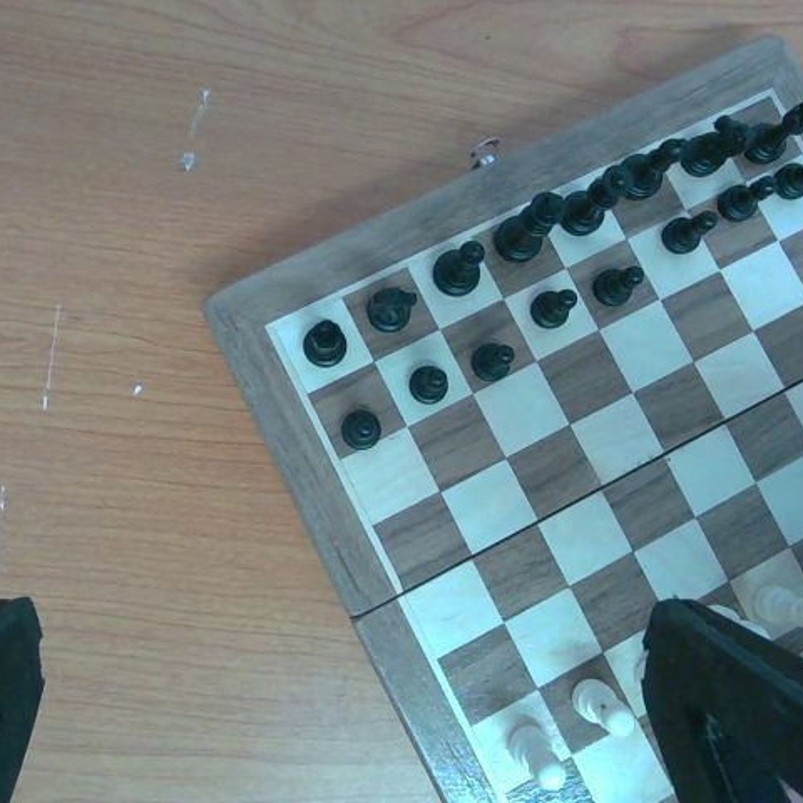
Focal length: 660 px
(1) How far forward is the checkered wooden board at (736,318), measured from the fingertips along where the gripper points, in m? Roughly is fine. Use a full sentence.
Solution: The fingertips would come level with the checkered wooden board at (736,318) after a forward move of 0.20 metres.
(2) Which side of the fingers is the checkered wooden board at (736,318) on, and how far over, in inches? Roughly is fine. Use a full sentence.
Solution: The side-to-side move that centers the gripper on the checkered wooden board at (736,318) is 7 inches to the right.
